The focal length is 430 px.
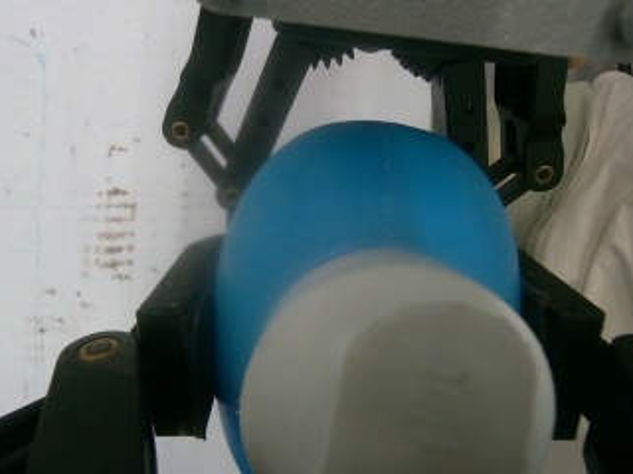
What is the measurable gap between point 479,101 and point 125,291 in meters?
0.312

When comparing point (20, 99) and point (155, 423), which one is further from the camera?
point (20, 99)

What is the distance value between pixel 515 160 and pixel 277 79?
58 mm

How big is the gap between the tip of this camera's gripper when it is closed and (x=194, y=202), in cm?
24.6

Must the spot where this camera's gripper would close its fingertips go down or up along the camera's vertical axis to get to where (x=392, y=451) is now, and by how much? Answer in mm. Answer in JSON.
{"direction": "down", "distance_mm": 20}

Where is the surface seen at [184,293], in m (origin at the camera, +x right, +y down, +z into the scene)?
(-0.024, 0.010, 0.077)

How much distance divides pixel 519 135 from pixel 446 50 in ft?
0.095

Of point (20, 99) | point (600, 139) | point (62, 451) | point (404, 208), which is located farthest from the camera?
point (600, 139)

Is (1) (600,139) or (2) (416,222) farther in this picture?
(1) (600,139)

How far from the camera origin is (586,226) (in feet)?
1.290

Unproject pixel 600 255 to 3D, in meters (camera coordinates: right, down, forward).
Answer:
(0.250, 0.017, 0.381)

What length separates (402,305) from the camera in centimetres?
5.3

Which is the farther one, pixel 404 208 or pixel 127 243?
pixel 127 243

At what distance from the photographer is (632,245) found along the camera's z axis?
1.197 ft

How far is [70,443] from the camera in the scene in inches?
2.00

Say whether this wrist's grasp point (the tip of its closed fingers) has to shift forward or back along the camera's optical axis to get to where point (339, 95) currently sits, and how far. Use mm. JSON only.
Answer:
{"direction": "forward", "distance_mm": 220}

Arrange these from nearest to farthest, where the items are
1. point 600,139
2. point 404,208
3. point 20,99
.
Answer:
point 404,208 → point 20,99 → point 600,139

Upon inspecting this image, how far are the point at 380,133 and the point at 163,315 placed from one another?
5.1 centimetres

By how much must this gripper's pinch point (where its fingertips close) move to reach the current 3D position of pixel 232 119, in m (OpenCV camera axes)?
(-0.073, -0.098, 0.220)

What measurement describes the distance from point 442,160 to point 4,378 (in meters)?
0.396

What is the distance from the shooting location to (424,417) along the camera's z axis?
5.4cm

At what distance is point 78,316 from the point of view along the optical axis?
33.4 cm

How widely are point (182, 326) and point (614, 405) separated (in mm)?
69

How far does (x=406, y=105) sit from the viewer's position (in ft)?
1.094

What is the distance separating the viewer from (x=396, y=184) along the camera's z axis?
7.3cm

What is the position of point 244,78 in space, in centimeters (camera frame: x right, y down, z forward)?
(-5.6, -12.4, 33.2)

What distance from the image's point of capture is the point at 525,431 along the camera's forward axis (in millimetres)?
55
